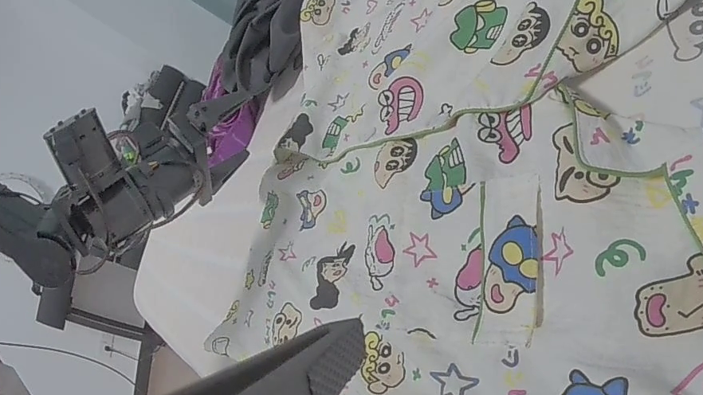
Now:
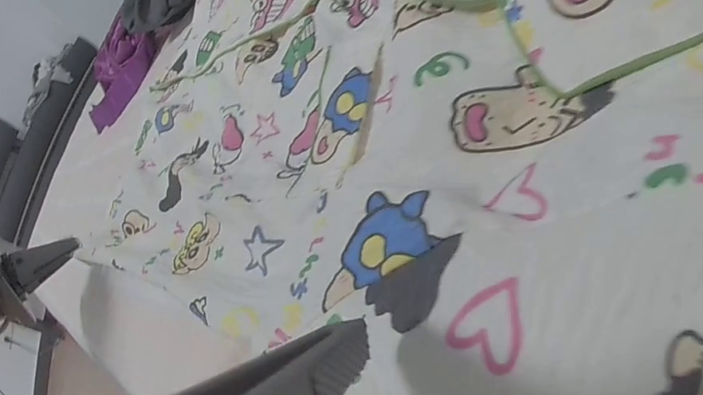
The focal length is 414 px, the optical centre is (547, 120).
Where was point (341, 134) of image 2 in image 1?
[516, 289]
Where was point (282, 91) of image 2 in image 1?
[433, 213]
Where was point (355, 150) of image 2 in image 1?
[536, 311]
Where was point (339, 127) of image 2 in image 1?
[511, 279]
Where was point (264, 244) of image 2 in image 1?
[460, 380]
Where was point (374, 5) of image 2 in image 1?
[523, 135]
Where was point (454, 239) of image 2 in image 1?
out of view
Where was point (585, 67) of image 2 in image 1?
out of view
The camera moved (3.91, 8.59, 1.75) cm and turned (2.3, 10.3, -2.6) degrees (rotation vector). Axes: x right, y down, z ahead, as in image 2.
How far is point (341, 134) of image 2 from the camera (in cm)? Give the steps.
Same point in image 1: (516, 289)
Lens distortion: too large to triangulate
Depth ≈ 17.5 cm
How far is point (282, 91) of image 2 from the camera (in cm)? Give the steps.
Same point in image 1: (433, 213)
Lens distortion: too large to triangulate
Depth ≈ 22.4 cm
